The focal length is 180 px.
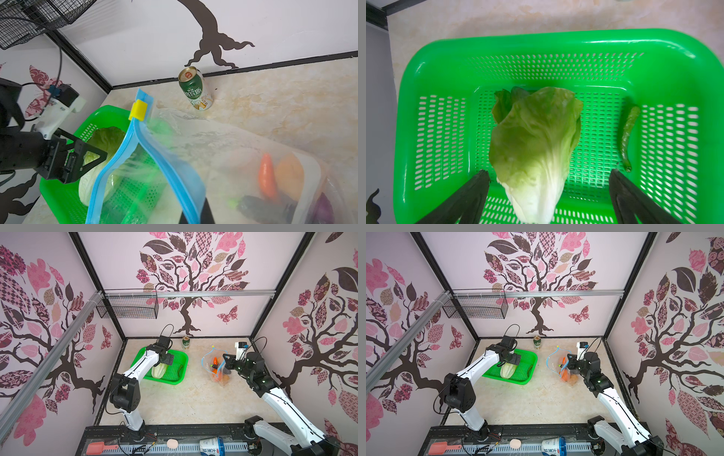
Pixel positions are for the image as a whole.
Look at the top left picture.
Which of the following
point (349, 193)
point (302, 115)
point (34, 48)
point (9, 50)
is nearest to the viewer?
point (349, 193)

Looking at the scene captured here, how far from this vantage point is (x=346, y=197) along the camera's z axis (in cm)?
27.3

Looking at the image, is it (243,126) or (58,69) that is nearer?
(243,126)

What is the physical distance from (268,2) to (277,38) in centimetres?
9.8

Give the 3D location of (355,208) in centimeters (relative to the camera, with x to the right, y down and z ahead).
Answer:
(27.0, 13.7, 26.2)

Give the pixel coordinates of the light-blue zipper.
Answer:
(165, 171)

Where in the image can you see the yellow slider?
(137, 110)

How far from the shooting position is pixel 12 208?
2.223 ft

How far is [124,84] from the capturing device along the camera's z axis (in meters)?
0.89

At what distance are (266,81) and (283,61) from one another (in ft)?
0.34

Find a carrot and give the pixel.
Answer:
(267,173)

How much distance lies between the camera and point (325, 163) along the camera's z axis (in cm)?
30.8

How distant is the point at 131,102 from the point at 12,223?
20.71 inches

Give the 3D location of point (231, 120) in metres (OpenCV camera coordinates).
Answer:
(0.136, 0.021, 0.462)

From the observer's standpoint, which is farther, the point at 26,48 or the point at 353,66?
the point at 26,48

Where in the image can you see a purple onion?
(325, 208)

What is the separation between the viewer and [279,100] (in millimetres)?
427

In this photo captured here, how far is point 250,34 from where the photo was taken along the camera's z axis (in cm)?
50.2

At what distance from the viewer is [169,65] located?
2.314 feet

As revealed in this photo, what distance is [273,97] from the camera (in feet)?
1.45

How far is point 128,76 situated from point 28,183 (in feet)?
1.64

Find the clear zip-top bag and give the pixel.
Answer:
(225, 151)
